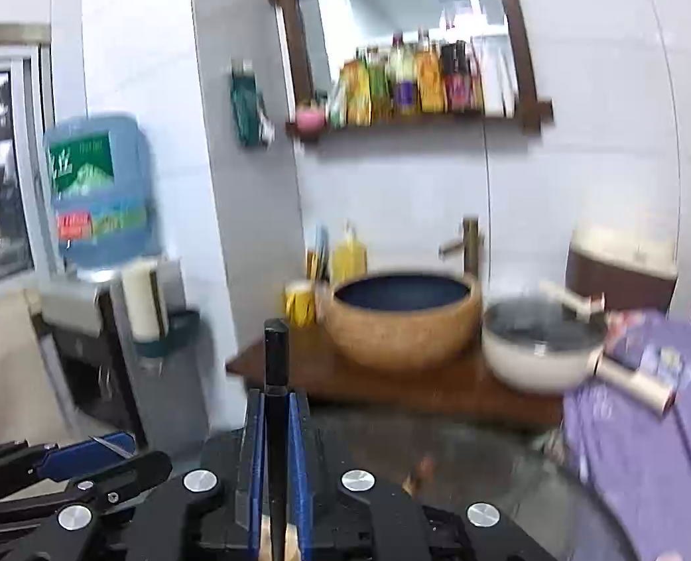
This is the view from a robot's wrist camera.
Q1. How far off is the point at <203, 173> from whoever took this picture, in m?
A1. It's roughly 0.926 meters from the lens.

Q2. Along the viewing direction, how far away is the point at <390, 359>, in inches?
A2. The point at <390, 359> sits about 33.5 inches away.

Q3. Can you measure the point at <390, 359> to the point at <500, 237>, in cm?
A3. Looks like 51.2 centimeters.

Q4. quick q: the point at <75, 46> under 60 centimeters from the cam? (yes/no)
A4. no

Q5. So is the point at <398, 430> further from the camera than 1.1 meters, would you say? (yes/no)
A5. no

